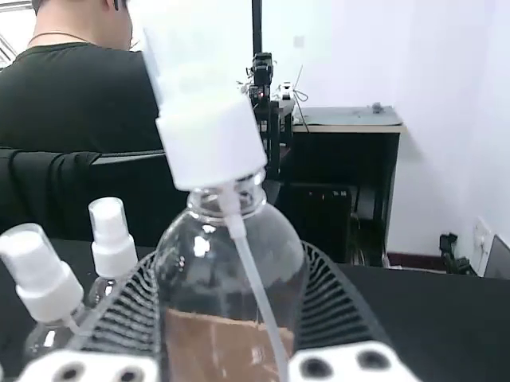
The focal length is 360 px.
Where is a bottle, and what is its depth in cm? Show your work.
Location: (114, 250)
Edges: (92, 252), (135, 253)
Size in pixels = √((135 − 92)² + (253 − 252)²) = 43 px
Real size ≈ 2.5 cm
Depth = focal length × real size ÷ size in pixels = 360 × 2.5 ÷ 43 = 20.9 cm
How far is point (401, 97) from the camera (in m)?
1.59
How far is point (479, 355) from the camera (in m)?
0.27
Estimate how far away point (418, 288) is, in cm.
33.9
